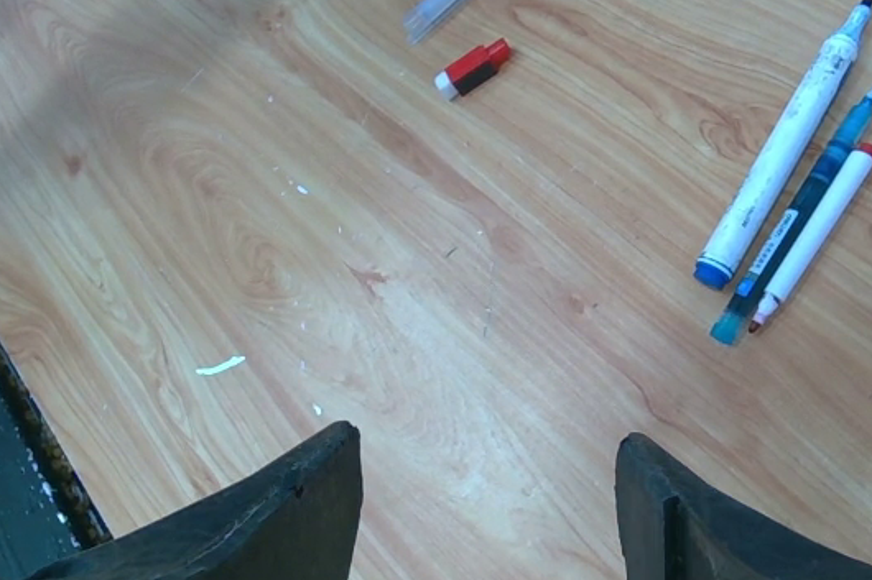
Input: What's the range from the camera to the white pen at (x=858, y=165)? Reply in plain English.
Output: The white pen at (x=858, y=165) sits 275mm from the camera.
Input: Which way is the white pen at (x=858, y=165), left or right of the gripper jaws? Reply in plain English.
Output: Horizontally, the white pen at (x=858, y=165) is offset from the gripper to the right.
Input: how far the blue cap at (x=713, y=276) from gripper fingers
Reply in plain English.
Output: Distance from the claw tips to the blue cap at (x=713, y=276) is estimated at 169mm.
